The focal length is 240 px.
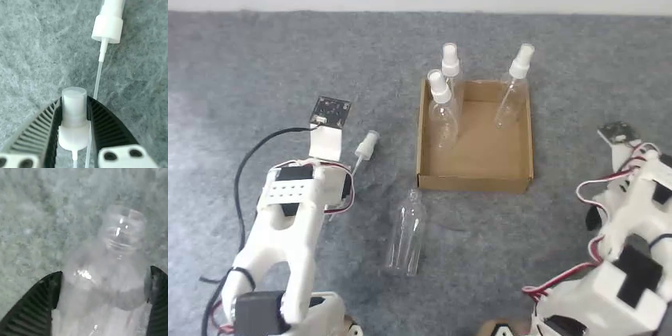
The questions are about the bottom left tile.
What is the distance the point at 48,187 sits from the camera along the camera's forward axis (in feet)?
0.408

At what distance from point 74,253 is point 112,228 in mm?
26

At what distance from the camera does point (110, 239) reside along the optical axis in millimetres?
123

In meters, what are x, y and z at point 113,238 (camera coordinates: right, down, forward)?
(0.015, -0.007, 0.122)

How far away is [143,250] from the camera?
0.417 ft

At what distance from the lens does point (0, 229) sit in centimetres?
13.9

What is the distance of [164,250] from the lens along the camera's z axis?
0.431 feet

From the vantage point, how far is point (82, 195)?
0.124m

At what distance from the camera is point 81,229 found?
133mm

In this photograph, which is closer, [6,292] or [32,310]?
[32,310]

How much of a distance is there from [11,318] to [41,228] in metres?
0.054

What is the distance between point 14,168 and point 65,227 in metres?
0.038

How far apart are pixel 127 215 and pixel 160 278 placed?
0.036m

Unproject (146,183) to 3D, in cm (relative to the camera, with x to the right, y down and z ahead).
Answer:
(3.1, -3.4, 11.6)

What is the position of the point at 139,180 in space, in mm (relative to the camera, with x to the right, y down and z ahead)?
(27, -35, 116)

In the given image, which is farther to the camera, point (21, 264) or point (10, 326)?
point (21, 264)

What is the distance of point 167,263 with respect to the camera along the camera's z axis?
134 millimetres

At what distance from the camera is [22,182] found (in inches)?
4.93

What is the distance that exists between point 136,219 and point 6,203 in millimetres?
68

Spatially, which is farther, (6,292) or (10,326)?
(6,292)

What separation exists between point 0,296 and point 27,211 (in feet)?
0.196
